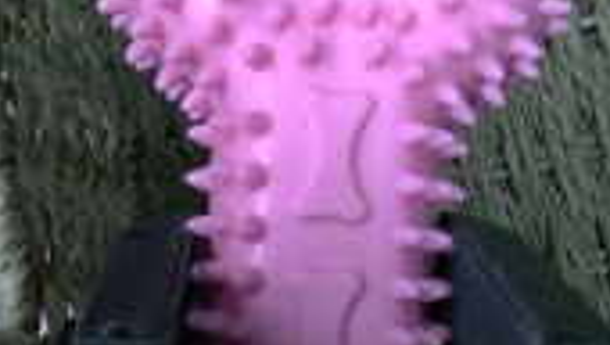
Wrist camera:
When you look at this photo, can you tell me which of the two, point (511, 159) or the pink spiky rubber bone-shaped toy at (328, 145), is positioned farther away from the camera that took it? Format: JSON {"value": "point (511, 159)"}
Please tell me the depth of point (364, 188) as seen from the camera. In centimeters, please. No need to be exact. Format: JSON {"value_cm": 8}
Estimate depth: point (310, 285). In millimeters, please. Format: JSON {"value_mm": 77}
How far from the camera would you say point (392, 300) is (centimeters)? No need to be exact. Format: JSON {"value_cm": 8}
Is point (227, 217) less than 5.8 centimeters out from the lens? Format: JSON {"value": false}
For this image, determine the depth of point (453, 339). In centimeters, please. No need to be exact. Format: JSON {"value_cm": 9}
